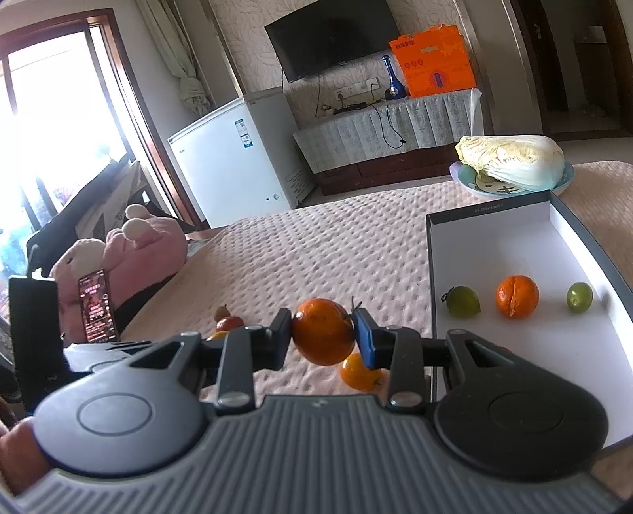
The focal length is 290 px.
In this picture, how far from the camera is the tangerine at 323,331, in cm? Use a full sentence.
The estimated depth of the tangerine at 323,331 from the camera is 12.2 cm.
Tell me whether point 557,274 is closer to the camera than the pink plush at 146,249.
yes
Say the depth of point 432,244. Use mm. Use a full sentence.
The z-distance from the camera to point 432,244 is 341 mm.
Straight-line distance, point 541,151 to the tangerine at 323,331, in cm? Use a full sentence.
A straight line from point 541,151 to the tangerine at 323,331 would be 39.6 cm long.
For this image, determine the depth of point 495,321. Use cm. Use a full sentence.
The z-distance from the camera to point 495,321 is 22.2 cm.
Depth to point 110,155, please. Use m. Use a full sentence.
Measured from the camera, point 110,155 is 1.163 m away.
